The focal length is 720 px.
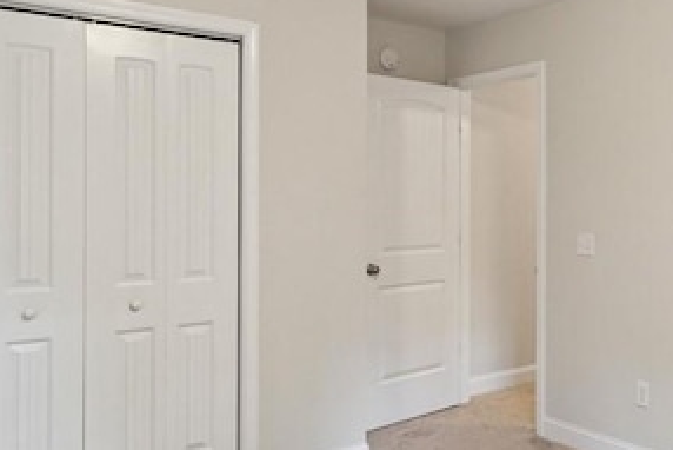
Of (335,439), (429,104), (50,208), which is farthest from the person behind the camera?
(429,104)

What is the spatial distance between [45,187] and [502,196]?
2759 mm

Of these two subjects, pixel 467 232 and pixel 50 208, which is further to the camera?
pixel 467 232

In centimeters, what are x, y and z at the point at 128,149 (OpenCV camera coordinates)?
(-77, -29, 307)

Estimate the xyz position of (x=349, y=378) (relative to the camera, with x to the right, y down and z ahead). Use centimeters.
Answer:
(8, 73, 352)

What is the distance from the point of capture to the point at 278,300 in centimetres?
335

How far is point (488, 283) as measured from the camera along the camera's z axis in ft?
15.3

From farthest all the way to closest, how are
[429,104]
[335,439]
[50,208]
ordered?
[429,104] → [335,439] → [50,208]

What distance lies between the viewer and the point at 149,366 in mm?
3147

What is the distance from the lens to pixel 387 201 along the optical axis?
13.7 feet

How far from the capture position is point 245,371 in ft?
10.8

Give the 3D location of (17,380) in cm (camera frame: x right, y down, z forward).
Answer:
(-110, 56, 293)

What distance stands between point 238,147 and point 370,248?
1.13 m

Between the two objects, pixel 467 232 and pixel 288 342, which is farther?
pixel 467 232

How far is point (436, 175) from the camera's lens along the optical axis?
434 centimetres

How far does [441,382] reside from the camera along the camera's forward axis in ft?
14.5

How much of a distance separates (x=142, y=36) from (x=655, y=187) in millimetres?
2273

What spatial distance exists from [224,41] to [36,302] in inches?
49.7

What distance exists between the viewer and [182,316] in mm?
3202

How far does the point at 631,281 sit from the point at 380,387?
5.27ft

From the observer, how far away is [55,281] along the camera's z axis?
9.75 ft

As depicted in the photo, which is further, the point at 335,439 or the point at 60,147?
the point at 335,439

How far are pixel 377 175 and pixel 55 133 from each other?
1.71 meters
